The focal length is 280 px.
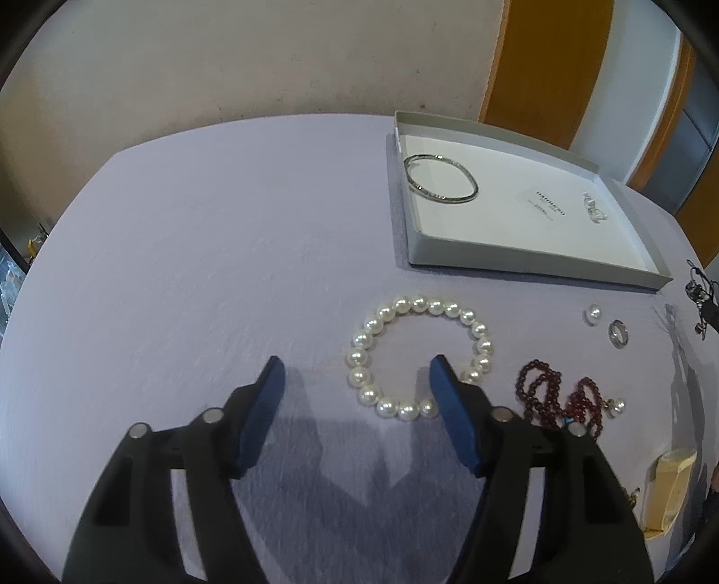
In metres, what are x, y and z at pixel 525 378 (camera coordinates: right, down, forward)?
(0.092, 0.047, 0.127)

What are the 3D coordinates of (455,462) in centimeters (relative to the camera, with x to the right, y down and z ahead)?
(4.5, 7.9, 10.6)

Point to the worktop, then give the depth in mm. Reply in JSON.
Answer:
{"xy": [215, 252], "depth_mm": 170}

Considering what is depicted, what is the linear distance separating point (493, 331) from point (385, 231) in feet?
0.31

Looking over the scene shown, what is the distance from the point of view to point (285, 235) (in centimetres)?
17.8

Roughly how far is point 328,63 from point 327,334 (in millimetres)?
337

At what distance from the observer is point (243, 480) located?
9.8 centimetres

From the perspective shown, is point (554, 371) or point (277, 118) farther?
point (277, 118)

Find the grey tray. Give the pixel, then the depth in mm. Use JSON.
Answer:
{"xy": [530, 258], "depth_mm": 148}

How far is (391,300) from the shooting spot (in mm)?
153

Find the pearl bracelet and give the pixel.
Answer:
(418, 357)

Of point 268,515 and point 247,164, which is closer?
point 268,515

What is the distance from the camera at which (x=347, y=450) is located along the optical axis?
11.0 cm

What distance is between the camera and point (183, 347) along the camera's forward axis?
0.13 m

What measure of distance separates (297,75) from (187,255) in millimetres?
283

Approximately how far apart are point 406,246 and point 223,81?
35.5 centimetres

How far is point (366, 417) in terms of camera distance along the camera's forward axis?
11.9 centimetres

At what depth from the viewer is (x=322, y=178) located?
0.21 meters

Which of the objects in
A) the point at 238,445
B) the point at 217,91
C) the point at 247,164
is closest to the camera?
the point at 238,445

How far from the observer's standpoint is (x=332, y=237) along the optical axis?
0.18 metres
